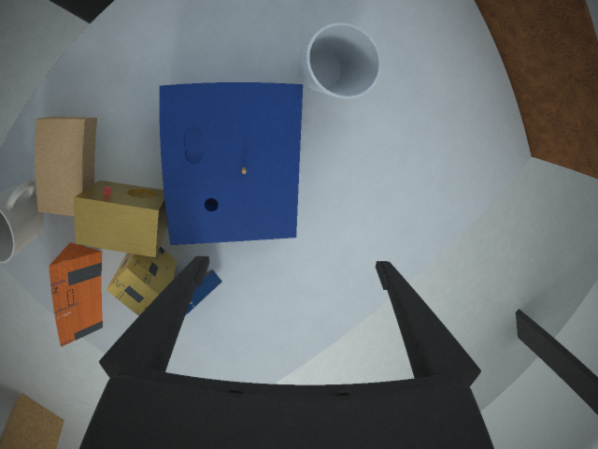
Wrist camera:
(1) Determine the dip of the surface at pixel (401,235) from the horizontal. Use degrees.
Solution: approx. 0 deg
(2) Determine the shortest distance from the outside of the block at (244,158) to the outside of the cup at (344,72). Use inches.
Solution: approx. 0.4 inches
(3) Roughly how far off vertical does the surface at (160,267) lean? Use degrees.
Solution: approx. 0 deg
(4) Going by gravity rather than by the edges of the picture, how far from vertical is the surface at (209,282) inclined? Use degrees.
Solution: approx. 0 deg
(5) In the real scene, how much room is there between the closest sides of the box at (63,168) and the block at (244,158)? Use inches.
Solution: approx. 3.9 inches
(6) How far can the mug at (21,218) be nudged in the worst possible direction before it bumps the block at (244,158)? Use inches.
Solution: approx. 7.6 inches
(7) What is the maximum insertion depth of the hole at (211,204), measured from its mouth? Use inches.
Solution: approx. 0.9 inches
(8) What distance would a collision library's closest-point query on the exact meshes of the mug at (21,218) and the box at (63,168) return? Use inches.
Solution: approx. 0.3 inches
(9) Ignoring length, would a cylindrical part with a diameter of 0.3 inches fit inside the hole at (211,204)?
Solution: yes
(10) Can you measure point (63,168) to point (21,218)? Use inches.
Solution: approx. 3.7 inches
